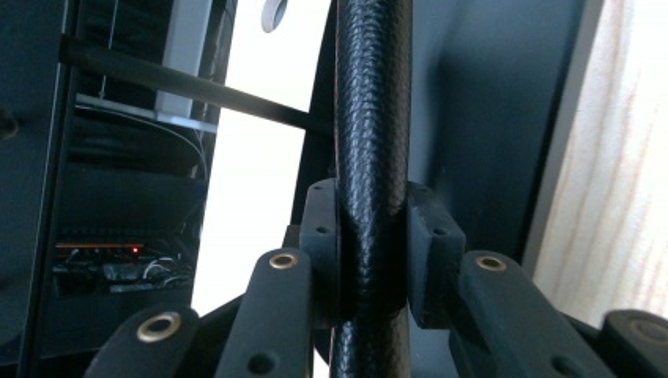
(1) Answer this for the image: the spot at pixel (x=333, y=133) closer to the camera than the spot at pixel (x=424, y=221)? Answer yes or no.
Solution: no
(2) Answer this for the image: the spot at pixel (x=166, y=54) closer to the camera than the spot at pixel (x=402, y=314)? Answer yes or no.
Solution: no
(3) Answer this for the image: the spot at pixel (x=279, y=210) closer to the camera than the spot at pixel (x=205, y=145)? Answer yes or no.
Solution: yes
